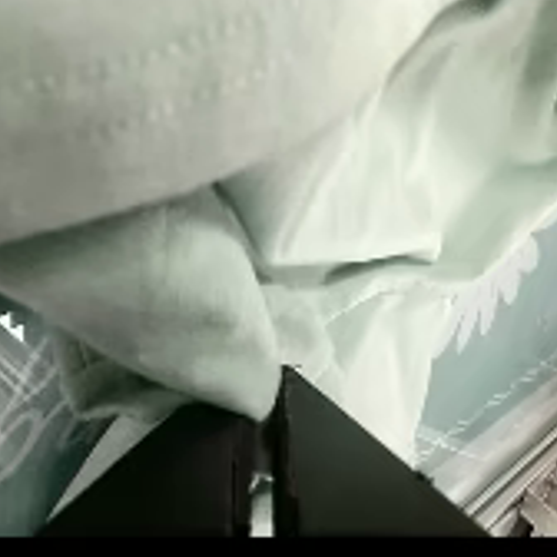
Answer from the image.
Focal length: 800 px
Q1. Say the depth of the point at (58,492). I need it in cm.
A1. 18.4

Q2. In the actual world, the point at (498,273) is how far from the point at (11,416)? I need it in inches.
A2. 8.8

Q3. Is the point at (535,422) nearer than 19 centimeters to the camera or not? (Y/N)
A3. N

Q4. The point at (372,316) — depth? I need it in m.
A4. 0.254

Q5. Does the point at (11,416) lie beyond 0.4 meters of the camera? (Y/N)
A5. N

